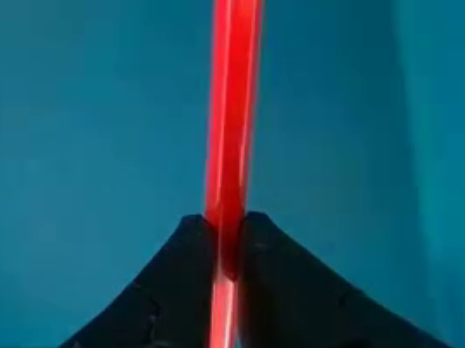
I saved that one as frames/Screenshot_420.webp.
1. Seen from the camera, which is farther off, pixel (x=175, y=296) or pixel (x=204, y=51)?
Pixel (x=204, y=51)
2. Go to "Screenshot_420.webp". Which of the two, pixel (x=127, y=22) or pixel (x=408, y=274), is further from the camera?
Pixel (x=408, y=274)
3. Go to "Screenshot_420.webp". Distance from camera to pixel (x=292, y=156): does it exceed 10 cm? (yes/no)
Yes
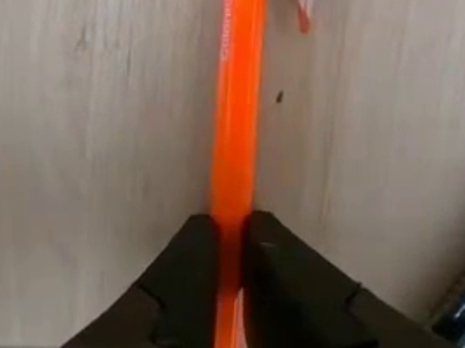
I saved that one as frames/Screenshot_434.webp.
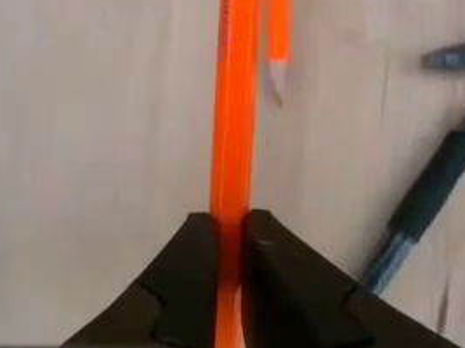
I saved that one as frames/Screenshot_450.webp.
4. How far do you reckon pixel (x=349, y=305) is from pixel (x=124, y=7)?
Approx. 14.5 cm
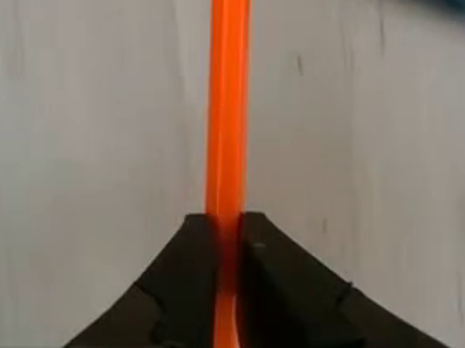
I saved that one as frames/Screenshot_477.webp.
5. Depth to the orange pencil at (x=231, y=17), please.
Approx. 10.3 cm
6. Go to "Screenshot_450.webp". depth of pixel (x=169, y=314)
Approx. 6.6 cm
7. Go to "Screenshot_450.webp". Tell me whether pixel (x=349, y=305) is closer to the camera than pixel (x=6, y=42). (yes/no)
Yes
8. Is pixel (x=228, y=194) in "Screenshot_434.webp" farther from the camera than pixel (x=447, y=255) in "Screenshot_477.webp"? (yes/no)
No
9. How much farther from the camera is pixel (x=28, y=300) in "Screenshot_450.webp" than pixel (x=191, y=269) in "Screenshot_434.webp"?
10.1 cm
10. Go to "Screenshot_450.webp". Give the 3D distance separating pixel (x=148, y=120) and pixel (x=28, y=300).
Approx. 7.1 cm
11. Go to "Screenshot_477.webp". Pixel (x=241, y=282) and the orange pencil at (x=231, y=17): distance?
Approx. 4.8 cm
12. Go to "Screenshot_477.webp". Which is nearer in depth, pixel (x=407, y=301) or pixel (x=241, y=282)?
Pixel (x=241, y=282)
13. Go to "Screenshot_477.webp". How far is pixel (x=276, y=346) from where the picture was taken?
Approx. 7.4 cm
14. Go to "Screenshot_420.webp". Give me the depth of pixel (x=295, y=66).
Approx. 13.8 cm
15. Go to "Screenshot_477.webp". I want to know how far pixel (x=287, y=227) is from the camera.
Approx. 16.7 cm
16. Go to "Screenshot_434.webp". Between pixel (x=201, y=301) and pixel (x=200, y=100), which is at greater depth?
Pixel (x=200, y=100)
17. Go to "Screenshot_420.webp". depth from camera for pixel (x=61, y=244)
Approx. 15.5 cm
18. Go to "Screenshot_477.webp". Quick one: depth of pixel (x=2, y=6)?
Approx. 15.7 cm
